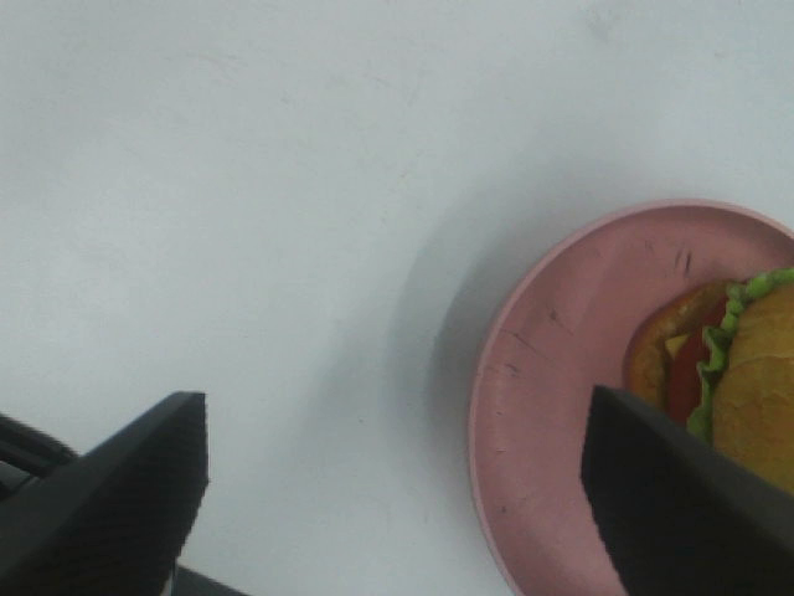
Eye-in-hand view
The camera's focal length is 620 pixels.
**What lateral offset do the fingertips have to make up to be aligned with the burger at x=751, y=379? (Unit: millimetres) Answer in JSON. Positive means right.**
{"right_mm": 127}

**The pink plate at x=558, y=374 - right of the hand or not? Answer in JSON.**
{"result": true}

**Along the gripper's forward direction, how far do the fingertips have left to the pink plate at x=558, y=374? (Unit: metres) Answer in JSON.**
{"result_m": 0.149}

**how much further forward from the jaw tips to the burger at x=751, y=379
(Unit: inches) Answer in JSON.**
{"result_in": 3.5}

